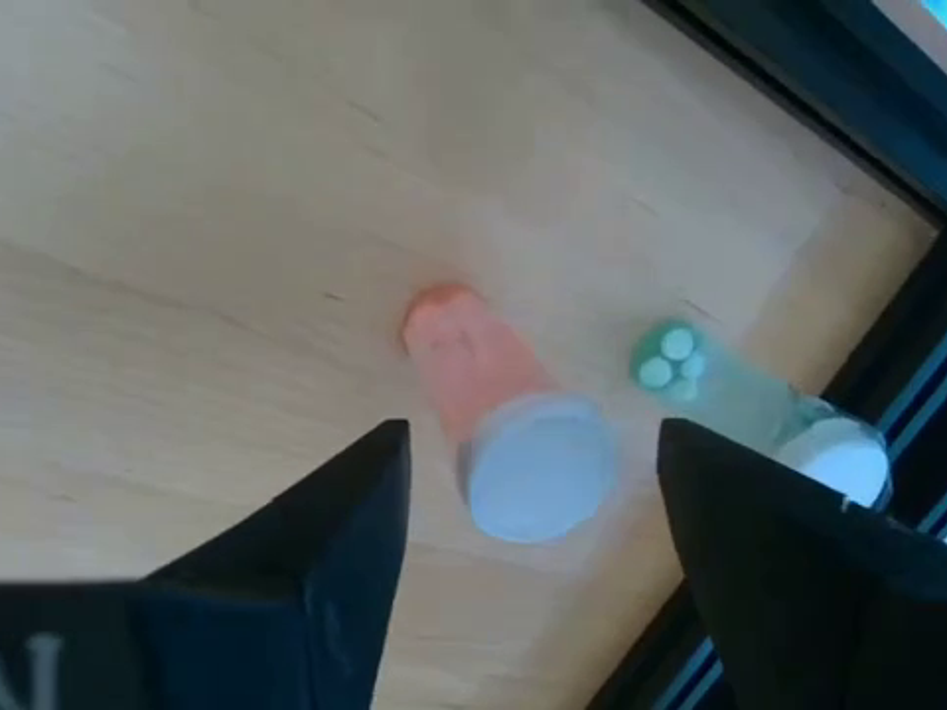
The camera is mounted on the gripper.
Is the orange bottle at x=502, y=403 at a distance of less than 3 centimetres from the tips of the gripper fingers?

yes

